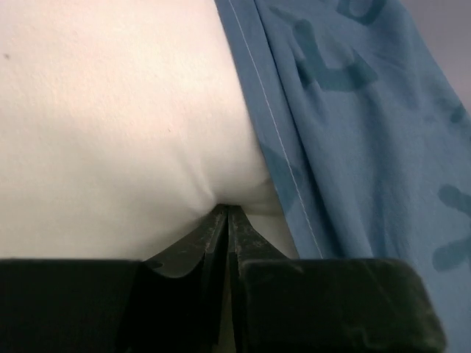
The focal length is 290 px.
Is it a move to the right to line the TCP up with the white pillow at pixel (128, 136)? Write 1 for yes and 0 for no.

0

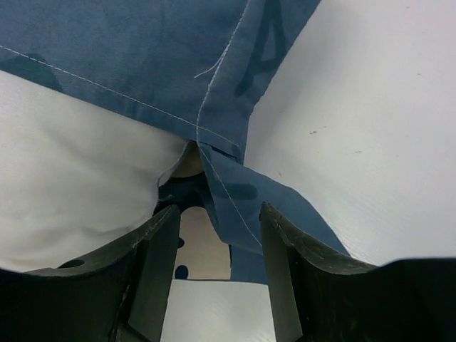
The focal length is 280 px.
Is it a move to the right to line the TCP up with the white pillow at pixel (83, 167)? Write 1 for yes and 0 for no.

0

